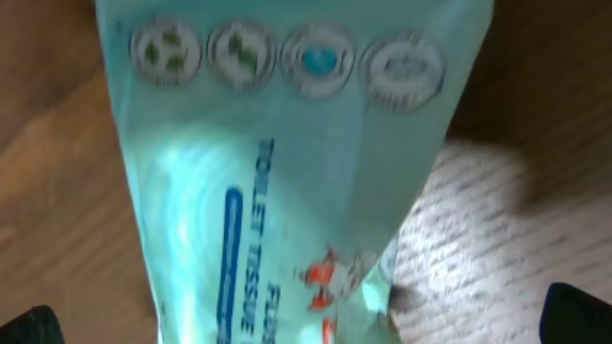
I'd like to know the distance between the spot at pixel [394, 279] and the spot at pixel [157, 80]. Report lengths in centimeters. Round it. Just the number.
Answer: 8
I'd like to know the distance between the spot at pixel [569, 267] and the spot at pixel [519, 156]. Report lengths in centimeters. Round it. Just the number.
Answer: 3
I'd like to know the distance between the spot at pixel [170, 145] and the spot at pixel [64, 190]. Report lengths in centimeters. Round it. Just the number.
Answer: 6
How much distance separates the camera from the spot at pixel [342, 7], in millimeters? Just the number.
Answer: 80
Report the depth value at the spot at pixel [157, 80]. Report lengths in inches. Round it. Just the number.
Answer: 3
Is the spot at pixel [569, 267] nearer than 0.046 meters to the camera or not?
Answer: nope
